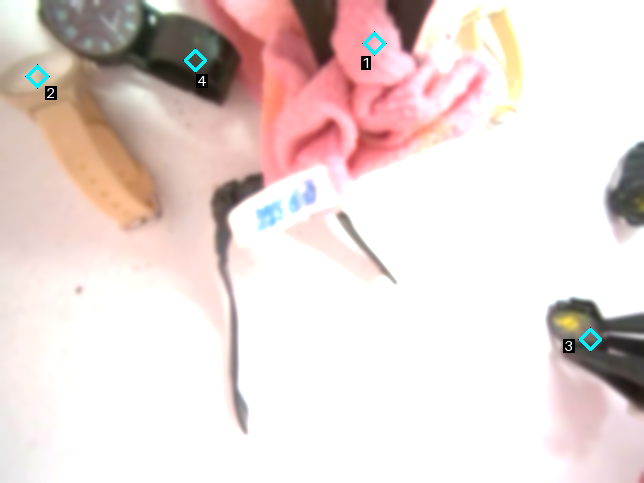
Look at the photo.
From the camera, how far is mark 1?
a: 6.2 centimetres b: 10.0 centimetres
a: 6.2 centimetres
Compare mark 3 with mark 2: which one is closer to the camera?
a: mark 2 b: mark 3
a: mark 2
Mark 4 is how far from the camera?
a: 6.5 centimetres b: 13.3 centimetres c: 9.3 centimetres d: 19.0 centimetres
b: 13.3 centimetres
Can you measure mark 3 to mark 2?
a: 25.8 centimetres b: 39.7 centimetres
b: 39.7 centimetres
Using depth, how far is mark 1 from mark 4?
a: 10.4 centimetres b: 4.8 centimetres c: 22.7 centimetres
a: 10.4 centimetres
